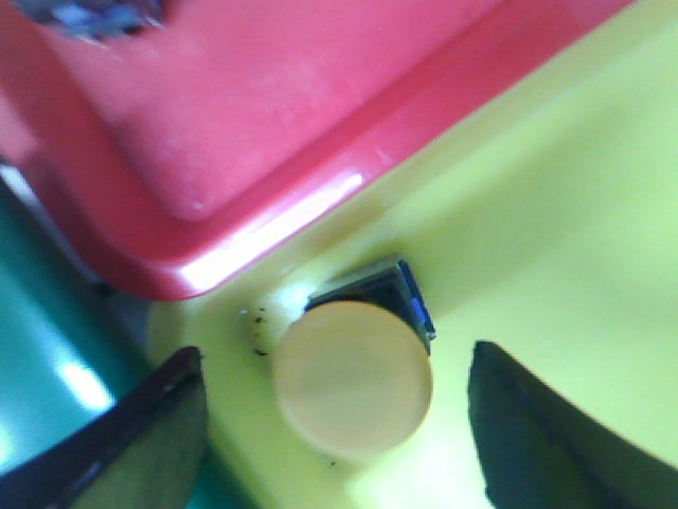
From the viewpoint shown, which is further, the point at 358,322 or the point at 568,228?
the point at 568,228

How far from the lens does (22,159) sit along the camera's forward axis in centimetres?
17.1

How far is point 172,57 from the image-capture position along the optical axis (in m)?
0.190

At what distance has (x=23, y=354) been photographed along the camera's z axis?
141 millimetres

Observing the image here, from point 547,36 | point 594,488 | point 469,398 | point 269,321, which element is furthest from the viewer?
point 269,321

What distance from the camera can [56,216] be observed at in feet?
0.560

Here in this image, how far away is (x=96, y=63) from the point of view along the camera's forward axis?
19.4 cm

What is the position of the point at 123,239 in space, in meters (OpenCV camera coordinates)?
(-0.071, -0.001, 0.175)

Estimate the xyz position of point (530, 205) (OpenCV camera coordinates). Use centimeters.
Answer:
(6.8, -1.3, 18.3)

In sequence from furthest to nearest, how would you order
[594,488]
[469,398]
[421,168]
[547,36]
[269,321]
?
1. [269,321]
2. [421,168]
3. [547,36]
4. [469,398]
5. [594,488]

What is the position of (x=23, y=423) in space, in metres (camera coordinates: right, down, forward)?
(-0.086, 0.050, 0.145)

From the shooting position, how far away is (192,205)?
19.7cm

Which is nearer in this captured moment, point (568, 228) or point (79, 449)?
point (79, 449)

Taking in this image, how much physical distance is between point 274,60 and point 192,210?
0.063m

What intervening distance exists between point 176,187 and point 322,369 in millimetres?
107

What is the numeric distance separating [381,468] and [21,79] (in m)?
0.193

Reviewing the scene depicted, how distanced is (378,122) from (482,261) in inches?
2.67

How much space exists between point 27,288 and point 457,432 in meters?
0.155

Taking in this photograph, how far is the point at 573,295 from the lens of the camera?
0.187m

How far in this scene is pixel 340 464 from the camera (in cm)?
20.8

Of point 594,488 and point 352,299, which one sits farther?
point 352,299

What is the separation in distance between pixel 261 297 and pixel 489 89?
110 mm

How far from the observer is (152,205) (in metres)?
0.194
